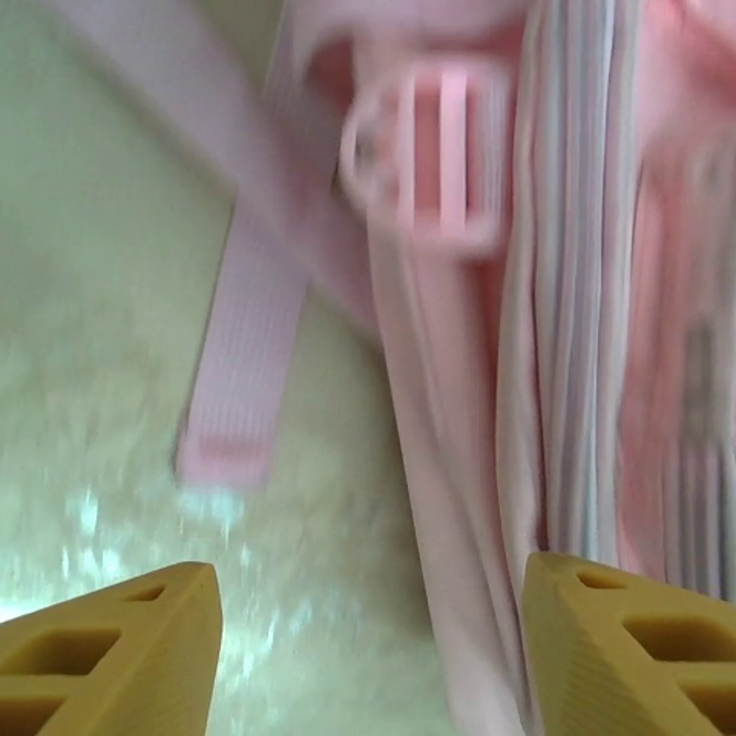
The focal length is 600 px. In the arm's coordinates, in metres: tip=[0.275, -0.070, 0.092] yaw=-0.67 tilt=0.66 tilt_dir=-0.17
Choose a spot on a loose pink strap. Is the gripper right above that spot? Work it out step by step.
Loose pink strap: pixel (241, 376)
Spot straight below the gripper: (195, 454)
Gap right in the image ≈ 0.012 m
Gap up in the image ≈ 0.020 m
Image right, in the arm's axes = (cos(yaw), sin(yaw)) = (cos(-0.67), sin(-0.67)) = (0.784, -0.621)
Image up, in the arm's axes = (-sin(yaw), cos(yaw)) = (0.621, 0.784)
Move = gap right × image right + gap up × image up = 0.012 × (0.784, -0.621) + 0.020 × (0.621, 0.784) = (0.022, 0.008) m
New position = tip + move = (0.275, -0.070) + (0.022, 0.008) = (0.297, -0.062) m
Length of the move = √(0.022² + 0.008²) = 0.023 m
Lined up (within 0.02 m)? 0.023 ≥ 0.02, so no
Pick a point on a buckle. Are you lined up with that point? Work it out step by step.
Buckle: pixel (420, 154)
Spot straight below the gripper: (195, 454)
Gap right in the image ≈ 0.029 m
Gap up in the image ≈ 0.071 m
Image right, in the arm's axes = (cos(yaw), sin(yaw)) = (cos(-0.67), sin(-0.67)) = (0.784, -0.621)
Image up, in the arm's axes = (-sin(yaw), cos(yaw)) = (0.621, 0.784)
Move = gap right × image right + gap up × image up = 0.029 × (0.784, -0.621) + 0.071 × (0.621, 0.784) = (0.067, 0.038) m
New position = tip + move = (0.275, -0.070) + (0.067, 0.038) = (0.342, -0.032) m
Length of the move = √(0.067² + 0.038²) = 0.077 m
Lined up (within 0.02 m)? 0.077 ≥ 0.02, so no
